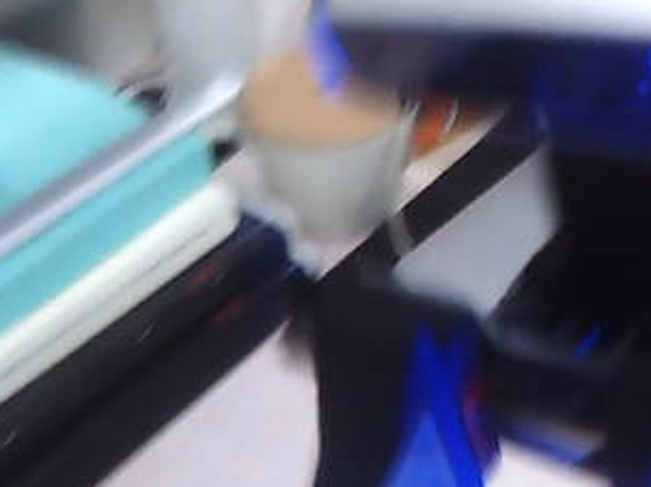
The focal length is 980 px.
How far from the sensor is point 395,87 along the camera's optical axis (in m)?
0.133

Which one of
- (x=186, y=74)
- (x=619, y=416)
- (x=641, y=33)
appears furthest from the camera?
(x=186, y=74)

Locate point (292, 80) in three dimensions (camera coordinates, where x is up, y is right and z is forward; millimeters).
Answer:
(93, -19, 568)

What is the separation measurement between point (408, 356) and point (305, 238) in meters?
0.423

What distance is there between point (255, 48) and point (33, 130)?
15.7 centimetres

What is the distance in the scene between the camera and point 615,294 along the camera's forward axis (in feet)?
0.533

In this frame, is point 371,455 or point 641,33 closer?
point 641,33

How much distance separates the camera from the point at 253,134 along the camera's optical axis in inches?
21.09

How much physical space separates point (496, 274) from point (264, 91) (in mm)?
168

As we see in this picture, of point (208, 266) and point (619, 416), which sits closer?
point (619, 416)

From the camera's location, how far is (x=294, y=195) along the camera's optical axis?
21.92 inches

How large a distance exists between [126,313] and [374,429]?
1.068 ft

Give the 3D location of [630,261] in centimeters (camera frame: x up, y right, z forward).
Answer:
(-0.3, 5.0, 16.0)

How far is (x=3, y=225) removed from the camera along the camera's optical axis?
44.2 centimetres

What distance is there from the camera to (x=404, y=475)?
16.0 centimetres

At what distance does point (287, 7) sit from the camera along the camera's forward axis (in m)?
0.594

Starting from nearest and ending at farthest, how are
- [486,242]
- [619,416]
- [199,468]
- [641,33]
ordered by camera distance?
[641,33] < [619,416] < [199,468] < [486,242]

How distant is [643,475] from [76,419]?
1.100 feet

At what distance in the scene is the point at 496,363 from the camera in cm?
17.7

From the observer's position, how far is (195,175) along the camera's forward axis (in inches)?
19.72

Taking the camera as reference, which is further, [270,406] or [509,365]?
[270,406]

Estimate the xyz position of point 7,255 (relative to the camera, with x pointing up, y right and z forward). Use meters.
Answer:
(-0.005, -0.140, 0.431)

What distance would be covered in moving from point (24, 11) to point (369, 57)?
0.592 meters
